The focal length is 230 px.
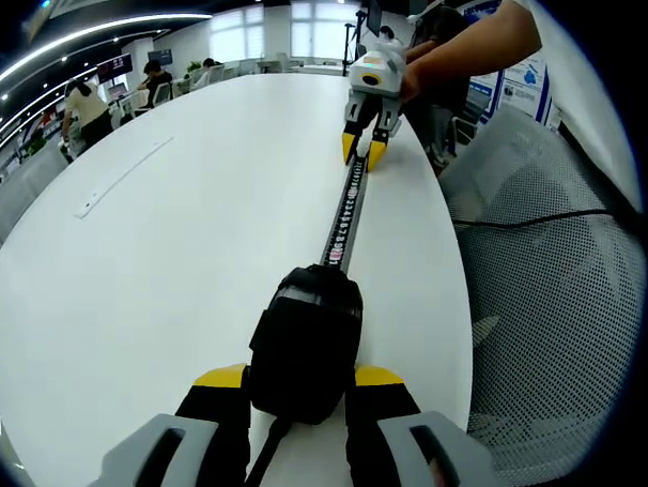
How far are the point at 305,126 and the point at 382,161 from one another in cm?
20.2

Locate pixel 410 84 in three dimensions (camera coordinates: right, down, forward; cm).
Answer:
(15.0, -27.0, 29.3)

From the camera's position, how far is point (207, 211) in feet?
0.815

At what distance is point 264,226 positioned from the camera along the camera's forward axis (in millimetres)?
239

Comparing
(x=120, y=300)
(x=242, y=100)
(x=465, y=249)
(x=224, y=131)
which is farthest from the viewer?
(x=242, y=100)

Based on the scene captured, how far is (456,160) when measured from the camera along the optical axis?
35.1 centimetres

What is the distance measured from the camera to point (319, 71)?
101.93 inches

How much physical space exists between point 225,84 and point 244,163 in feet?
3.942

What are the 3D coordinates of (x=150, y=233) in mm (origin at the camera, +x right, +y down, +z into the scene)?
(-211, -14, 216)

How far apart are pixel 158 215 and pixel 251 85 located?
104.7cm

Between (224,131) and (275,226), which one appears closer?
(275,226)

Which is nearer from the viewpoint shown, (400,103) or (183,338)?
(183,338)

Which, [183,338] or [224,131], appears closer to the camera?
[183,338]

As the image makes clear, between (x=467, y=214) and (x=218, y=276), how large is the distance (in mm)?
339

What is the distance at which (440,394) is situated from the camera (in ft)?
0.446

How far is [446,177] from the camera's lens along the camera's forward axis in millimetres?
366

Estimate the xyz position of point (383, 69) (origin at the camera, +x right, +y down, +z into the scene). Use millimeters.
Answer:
(83, -234, 229)

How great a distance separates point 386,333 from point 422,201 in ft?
0.680

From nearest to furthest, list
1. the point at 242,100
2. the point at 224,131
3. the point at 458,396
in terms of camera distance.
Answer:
the point at 458,396 → the point at 224,131 → the point at 242,100

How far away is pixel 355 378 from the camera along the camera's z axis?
0.087 meters

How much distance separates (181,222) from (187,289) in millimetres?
100

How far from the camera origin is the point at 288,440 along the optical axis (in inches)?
4.30

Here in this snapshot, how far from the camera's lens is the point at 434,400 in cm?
13.2
